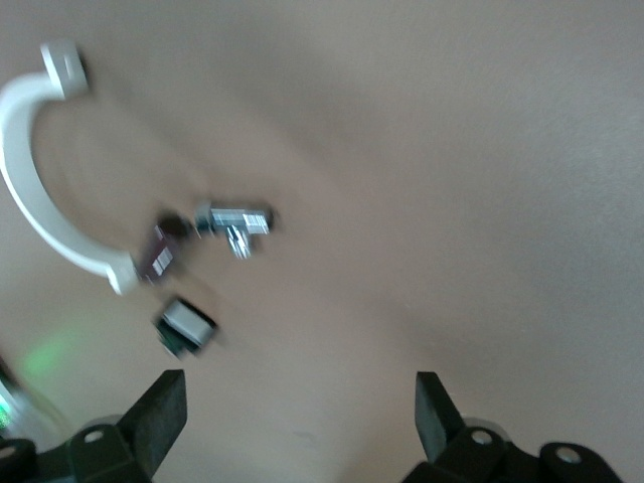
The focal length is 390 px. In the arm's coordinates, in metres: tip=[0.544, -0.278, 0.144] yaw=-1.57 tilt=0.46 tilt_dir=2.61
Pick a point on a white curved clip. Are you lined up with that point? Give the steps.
White curved clip: at (30, 181)
Spot straight below the gripper: (358, 239)
Error right in the image ≈ -0.291 m
Error up in the image ≈ 0.028 m
Image right, in the arm's axes = (cos(yaw), sin(yaw)) = (cos(-1.57), sin(-1.57)) = (0.001, -1.000)
Image up, in the arm's axes = (-sin(yaw), cos(yaw)) = (1.000, 0.001)
Move = error right × image right + error up × image up = -0.291 × (0.001, -1.000) + 0.028 × (1.000, 0.001) = (0.028, 0.291) m
Target = tip + move = (0.544, -0.278) + (0.028, 0.291) = (0.572, 0.013) m
Length of the move = √(0.028² + 0.291²) = 0.292 m
Lined up (within 0.02 m)? 0.292 ≥ 0.02, so no
